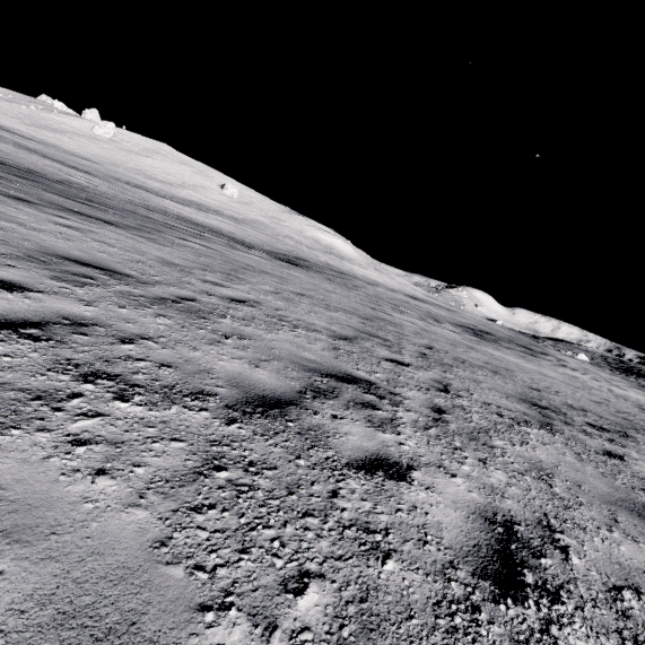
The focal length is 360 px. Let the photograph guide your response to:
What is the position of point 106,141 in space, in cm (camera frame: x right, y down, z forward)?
(-3833, -3218, 6547)

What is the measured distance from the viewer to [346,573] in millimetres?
1854

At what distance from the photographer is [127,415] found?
244cm

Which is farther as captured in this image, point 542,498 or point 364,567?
point 542,498

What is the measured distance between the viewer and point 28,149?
3035cm

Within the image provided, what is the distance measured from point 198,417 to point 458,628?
2.02 meters

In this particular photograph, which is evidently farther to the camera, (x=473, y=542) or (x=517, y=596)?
(x=473, y=542)

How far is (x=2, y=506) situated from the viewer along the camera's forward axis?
5.13 ft

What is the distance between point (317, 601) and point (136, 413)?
1630 millimetres

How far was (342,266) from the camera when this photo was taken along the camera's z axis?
53.4m

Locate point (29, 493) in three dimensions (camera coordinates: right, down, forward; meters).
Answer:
(-1.30, 0.76, 1.67)

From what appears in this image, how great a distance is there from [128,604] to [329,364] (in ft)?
13.0

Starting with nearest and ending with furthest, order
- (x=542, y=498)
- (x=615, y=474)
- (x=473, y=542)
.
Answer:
(x=473, y=542)
(x=542, y=498)
(x=615, y=474)

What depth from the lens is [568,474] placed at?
14.6 ft

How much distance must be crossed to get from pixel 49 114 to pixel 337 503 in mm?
89827

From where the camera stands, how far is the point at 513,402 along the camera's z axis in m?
7.41

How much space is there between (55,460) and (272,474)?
3.89 ft

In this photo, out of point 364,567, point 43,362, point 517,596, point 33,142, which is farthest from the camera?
point 33,142

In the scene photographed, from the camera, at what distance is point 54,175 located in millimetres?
19078

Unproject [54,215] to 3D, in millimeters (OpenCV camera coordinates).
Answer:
(-6069, -2437, 8404)

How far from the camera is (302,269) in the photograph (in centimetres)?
2139

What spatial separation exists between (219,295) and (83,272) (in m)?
2.24

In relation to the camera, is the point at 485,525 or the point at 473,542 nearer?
the point at 473,542
